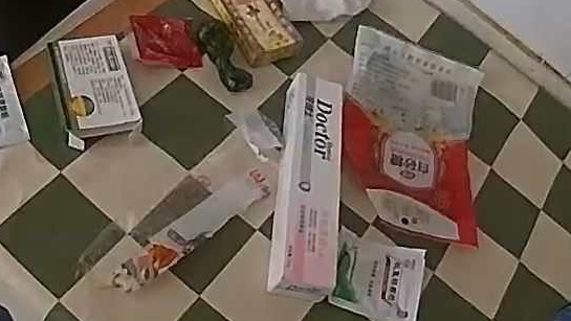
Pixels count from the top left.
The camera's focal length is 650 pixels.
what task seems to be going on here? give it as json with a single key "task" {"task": "sorting or clearing up packets and boxes"}
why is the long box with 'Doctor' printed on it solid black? it's not black, it's white and pink
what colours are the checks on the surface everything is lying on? dark green and cream
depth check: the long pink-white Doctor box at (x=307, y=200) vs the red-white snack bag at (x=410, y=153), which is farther the red-white snack bag
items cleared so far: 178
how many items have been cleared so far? 178 items have been cleared so far.
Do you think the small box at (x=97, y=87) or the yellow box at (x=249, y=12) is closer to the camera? the small box
